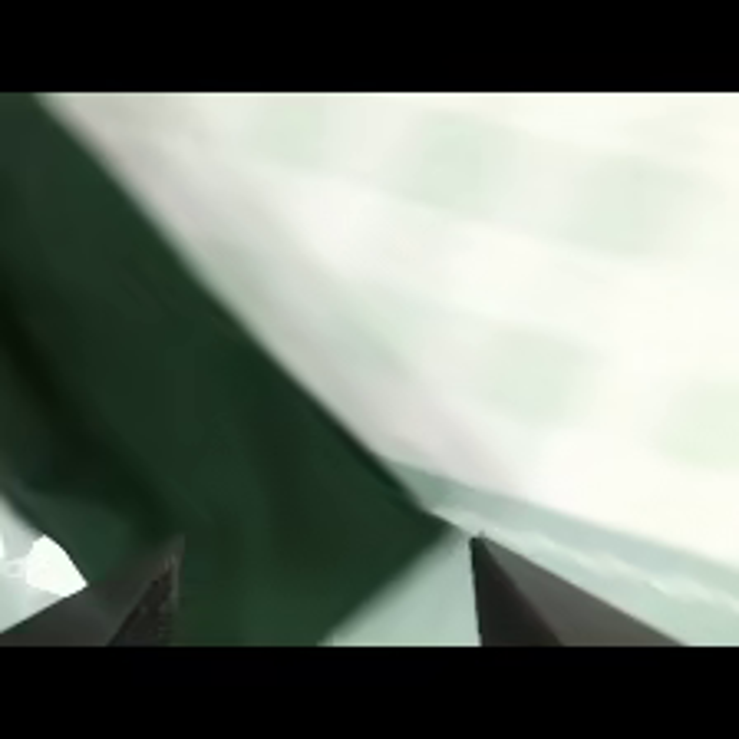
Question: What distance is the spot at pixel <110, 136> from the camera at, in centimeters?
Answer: About 36.9 centimeters from the camera.

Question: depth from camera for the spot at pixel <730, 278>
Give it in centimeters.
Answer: Looks like 30.0 centimeters.

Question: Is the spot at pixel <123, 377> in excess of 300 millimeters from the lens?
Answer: Yes.

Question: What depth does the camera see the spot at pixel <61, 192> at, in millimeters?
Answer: Roughly 382 millimeters from the viewpoint.

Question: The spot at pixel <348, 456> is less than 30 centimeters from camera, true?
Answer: No.

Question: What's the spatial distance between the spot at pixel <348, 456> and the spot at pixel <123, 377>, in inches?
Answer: 5.0 inches or so.

